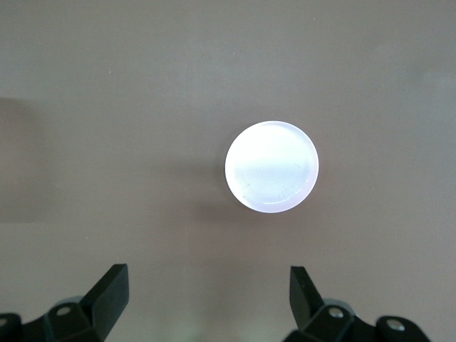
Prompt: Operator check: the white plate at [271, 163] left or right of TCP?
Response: right

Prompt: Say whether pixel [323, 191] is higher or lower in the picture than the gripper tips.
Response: higher

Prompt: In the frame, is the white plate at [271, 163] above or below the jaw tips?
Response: above

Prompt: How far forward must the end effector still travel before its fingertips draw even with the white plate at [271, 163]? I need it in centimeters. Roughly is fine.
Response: 40 cm

